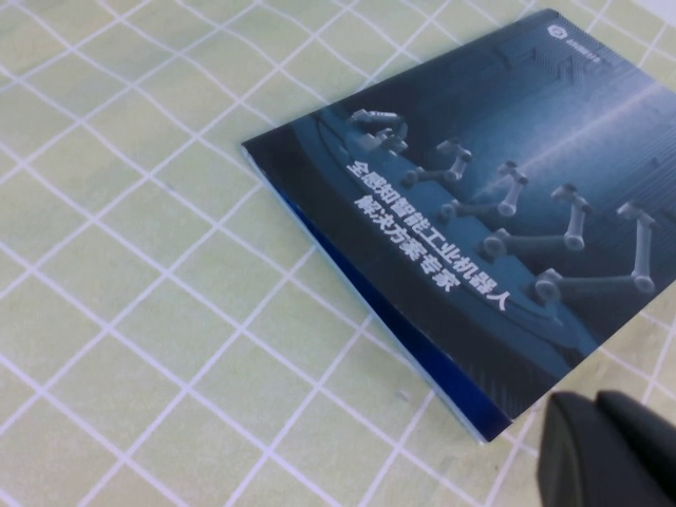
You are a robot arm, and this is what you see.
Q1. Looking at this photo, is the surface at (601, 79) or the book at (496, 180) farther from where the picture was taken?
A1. the surface at (601, 79)

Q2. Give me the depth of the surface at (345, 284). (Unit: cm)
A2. 35.3 centimetres

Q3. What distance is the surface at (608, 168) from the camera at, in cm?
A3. 41.1 centimetres

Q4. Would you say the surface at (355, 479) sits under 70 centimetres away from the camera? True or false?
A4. true

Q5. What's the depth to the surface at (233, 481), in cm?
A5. 29.7 centimetres

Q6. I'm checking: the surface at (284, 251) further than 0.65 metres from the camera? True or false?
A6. false

